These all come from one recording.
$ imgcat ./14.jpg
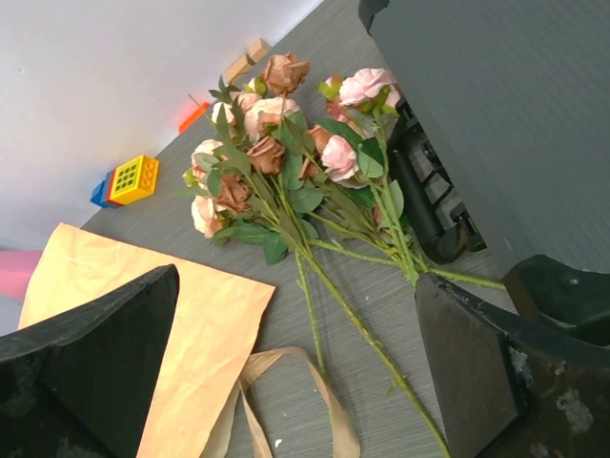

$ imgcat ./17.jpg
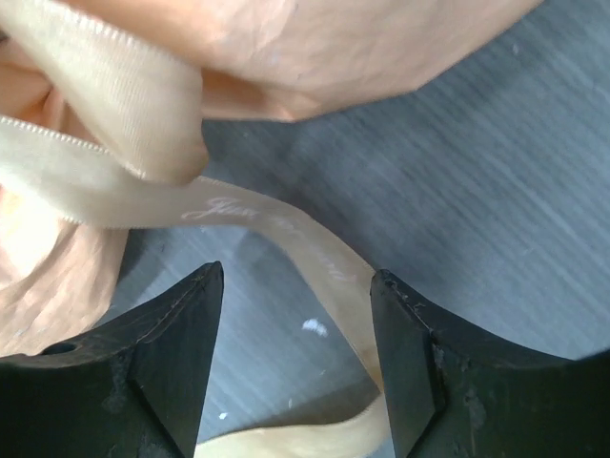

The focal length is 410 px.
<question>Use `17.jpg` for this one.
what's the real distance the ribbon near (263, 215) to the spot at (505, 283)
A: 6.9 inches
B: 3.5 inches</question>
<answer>B</answer>
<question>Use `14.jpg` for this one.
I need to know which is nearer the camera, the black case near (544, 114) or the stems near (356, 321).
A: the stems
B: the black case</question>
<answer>B</answer>
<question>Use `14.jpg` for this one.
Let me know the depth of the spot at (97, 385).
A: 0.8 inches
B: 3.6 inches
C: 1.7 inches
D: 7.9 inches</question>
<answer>B</answer>
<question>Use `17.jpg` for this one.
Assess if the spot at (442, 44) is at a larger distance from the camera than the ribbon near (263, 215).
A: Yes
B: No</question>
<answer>B</answer>
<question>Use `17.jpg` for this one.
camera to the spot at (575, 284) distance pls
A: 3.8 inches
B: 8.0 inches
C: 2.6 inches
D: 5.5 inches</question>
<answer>D</answer>
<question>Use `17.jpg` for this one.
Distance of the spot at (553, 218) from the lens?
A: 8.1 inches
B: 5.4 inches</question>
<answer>B</answer>
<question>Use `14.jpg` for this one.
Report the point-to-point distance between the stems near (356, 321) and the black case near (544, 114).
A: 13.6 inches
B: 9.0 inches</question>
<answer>B</answer>
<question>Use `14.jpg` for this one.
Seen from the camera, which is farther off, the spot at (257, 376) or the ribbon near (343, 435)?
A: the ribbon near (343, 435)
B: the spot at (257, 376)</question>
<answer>B</answer>
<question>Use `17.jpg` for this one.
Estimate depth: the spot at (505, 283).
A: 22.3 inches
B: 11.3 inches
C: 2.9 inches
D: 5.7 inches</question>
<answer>D</answer>
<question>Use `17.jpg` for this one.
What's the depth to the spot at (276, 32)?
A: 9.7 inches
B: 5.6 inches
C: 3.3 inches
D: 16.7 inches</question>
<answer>C</answer>
